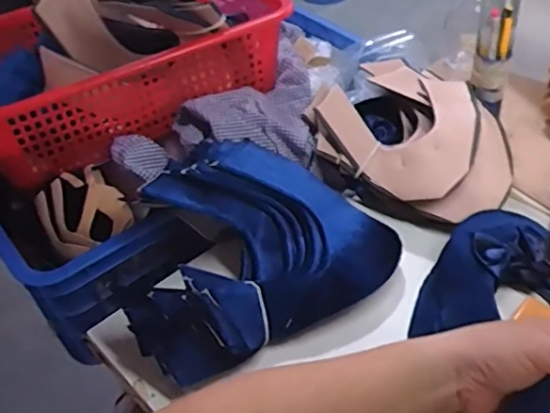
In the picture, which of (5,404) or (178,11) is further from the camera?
(5,404)

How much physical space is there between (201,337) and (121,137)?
0.248 m

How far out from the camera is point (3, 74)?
68.2 centimetres

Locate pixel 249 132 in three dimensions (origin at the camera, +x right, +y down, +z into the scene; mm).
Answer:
(-30, -86, 679)

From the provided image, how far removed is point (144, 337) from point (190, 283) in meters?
0.064

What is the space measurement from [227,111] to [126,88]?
11.5 cm

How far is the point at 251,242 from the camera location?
0.627m

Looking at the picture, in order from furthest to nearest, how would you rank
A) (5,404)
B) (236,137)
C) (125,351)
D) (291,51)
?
(5,404), (291,51), (236,137), (125,351)

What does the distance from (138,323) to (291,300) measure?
151 millimetres

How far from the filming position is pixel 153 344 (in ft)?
1.803

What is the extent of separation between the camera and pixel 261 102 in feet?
2.341

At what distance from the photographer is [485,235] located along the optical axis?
24.19 inches

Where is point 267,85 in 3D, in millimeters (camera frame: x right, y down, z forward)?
(-9, -157, 756)

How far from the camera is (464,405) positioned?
365 millimetres

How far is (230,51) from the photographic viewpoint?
2.253 feet

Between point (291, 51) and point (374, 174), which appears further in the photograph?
point (291, 51)

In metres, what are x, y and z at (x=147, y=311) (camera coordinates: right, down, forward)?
(-0.117, 0.097, 0.542)

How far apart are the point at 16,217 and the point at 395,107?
1.600 feet

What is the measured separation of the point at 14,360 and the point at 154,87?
0.915 meters

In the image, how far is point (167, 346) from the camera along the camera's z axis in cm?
55.0

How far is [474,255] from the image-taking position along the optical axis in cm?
60.5

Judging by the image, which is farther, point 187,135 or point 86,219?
point 187,135

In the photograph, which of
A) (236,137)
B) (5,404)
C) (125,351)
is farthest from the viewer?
(5,404)
